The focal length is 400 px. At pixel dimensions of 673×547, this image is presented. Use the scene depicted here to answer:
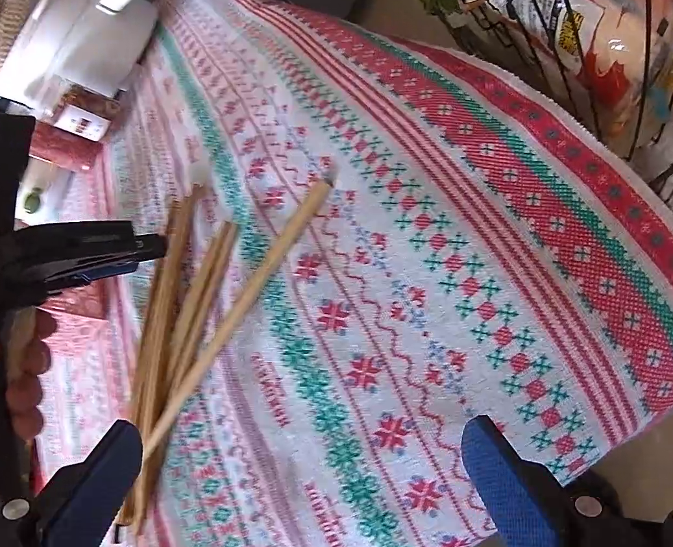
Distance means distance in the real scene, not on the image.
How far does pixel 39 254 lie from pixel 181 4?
18.59 inches

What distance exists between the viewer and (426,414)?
0.140m

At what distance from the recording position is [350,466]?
15.2cm

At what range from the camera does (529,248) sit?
0.436 ft

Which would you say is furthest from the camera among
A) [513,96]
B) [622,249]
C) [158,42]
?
[158,42]

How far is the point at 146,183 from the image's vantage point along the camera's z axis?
33.6 cm

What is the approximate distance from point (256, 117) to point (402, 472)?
23.2cm

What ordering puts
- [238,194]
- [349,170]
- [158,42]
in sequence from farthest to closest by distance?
[158,42] → [238,194] → [349,170]

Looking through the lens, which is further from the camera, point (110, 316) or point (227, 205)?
point (110, 316)

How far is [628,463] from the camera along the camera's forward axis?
1.015ft

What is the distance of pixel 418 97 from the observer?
0.580 feet

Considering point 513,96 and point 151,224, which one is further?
point 151,224

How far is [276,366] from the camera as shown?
18.7cm

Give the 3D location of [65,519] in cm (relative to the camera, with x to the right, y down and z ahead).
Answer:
(-5.4, 4.9, 5.5)

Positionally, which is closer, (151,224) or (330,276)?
(330,276)

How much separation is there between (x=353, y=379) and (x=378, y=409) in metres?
0.017

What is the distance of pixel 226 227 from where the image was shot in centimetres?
24.0

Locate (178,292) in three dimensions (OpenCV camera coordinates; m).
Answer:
(-0.106, 0.011, 0.255)

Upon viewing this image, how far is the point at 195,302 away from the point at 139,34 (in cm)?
42.5

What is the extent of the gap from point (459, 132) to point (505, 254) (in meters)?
0.060

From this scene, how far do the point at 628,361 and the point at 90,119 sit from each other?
0.512 m

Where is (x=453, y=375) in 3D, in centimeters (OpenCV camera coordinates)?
(4.4, 3.7, 14.0)

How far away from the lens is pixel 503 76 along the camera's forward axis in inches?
6.28
